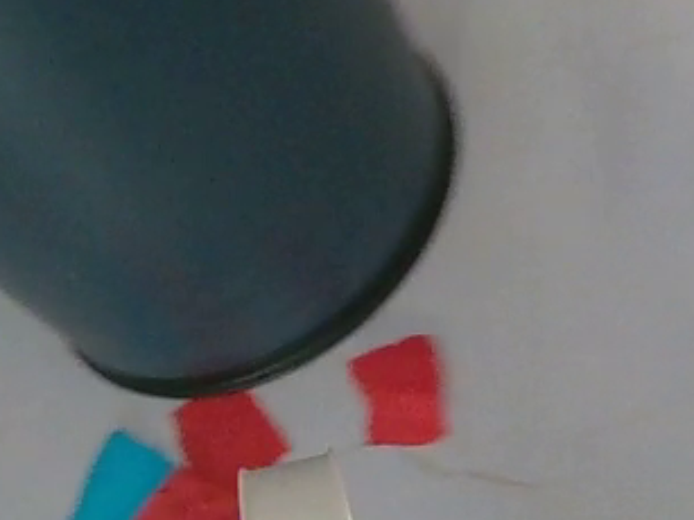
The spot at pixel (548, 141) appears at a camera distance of 40.5 centimetres.
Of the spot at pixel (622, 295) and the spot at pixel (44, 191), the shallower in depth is the spot at pixel (44, 191).
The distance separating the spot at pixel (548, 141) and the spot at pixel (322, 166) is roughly 12.0 centimetres.
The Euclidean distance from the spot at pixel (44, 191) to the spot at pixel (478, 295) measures 17.9 centimetres.
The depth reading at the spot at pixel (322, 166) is 34.2 centimetres.
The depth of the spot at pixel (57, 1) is 24.9 centimetres.
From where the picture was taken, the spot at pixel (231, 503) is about 36.5 centimetres away.
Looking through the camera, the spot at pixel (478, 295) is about 37.6 centimetres away.
